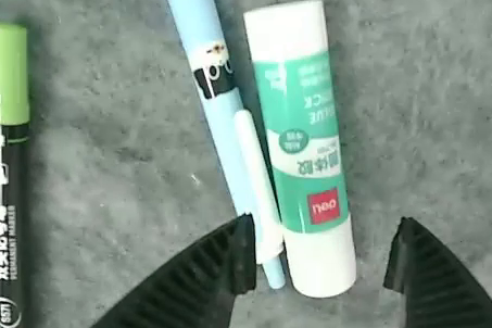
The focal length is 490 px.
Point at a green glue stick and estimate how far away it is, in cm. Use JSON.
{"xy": [288, 35], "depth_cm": 12.2}
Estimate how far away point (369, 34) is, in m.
0.133
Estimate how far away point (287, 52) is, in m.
0.123
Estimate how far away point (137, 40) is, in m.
0.133
